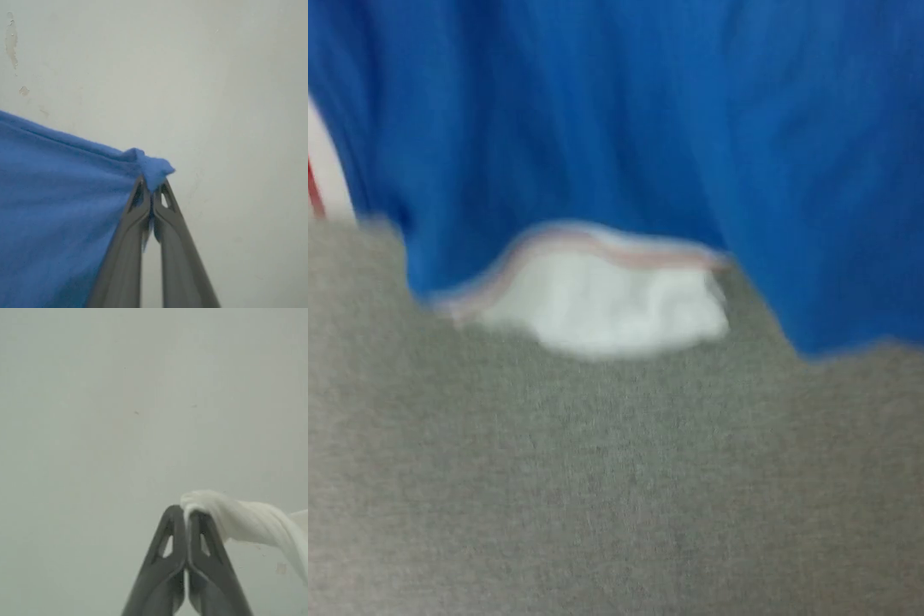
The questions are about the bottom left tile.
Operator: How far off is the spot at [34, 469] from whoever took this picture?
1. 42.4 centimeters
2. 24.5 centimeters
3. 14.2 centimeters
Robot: 1
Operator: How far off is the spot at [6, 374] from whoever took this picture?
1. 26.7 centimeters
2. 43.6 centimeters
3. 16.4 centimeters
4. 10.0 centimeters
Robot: 2
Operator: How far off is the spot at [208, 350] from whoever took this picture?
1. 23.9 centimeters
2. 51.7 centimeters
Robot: 2
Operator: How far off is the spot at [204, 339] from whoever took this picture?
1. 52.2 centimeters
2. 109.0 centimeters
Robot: 1
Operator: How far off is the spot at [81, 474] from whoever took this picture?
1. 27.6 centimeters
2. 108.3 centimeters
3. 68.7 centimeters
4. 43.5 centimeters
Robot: 4
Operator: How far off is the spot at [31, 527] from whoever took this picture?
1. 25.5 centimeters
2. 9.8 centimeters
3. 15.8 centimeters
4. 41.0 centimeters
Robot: 4
